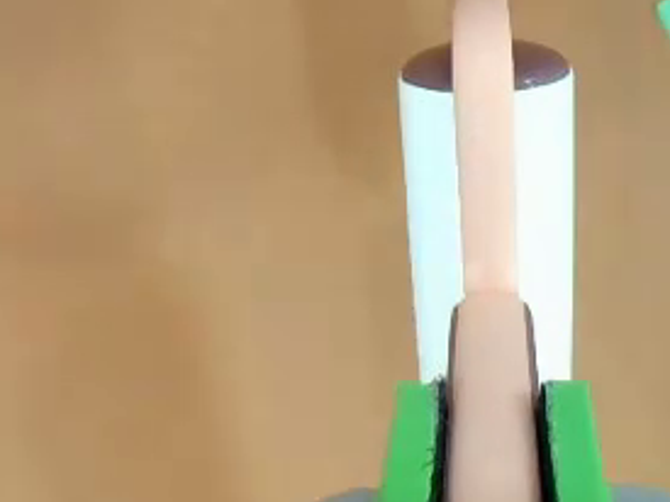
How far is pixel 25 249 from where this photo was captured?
0.33 meters

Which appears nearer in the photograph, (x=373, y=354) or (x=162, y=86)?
(x=162, y=86)

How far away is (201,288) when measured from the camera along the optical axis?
13.62 inches

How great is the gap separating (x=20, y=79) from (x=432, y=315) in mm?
195

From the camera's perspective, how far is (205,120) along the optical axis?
1.075 feet

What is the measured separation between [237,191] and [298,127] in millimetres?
34

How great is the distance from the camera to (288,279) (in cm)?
35.3

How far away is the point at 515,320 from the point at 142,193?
0.21m

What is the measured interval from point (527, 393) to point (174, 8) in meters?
0.23

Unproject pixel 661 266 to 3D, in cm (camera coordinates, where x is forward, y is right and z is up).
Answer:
(39.1, 15.1, -0.8)

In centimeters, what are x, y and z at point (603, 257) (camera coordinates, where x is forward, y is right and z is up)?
(38.1, 11.9, -0.3)

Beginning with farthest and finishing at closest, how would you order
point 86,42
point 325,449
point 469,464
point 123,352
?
1. point 325,449
2. point 123,352
3. point 86,42
4. point 469,464

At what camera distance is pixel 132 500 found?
0.37 m

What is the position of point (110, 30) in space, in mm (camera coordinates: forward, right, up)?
(310, -84, 79)

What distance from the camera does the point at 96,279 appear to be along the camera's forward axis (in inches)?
13.21

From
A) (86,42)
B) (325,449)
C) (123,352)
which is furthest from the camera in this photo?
(325,449)

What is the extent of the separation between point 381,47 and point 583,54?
88mm

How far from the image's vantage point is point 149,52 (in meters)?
0.32

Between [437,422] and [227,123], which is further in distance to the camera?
[227,123]

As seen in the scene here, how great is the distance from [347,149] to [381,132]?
15 mm

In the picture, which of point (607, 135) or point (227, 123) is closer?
point (227, 123)

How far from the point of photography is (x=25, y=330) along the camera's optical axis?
1.100 ft

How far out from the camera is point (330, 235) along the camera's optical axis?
1.152 ft
